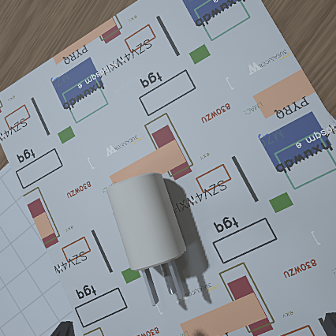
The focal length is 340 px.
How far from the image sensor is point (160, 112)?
0.178 m

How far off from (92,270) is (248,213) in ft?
0.284

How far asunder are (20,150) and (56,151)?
0.023 meters

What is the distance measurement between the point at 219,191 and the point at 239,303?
0.054 metres

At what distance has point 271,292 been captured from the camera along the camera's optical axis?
161 mm

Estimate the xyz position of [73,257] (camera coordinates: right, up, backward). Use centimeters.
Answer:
(-5.1, -4.9, -18.4)

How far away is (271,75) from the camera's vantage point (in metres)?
0.166

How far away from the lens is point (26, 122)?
0.641ft

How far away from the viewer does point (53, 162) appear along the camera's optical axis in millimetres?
190

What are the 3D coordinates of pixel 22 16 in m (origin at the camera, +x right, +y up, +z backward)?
(-0.090, 0.094, -0.212)

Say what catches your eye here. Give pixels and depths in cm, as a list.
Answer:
- book (230, 193): 16.8 cm
- plug (148, 228): 14.6 cm

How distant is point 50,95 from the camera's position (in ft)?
0.633

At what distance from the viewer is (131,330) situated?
0.574 feet

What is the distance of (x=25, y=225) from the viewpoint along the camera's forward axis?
8.03 inches
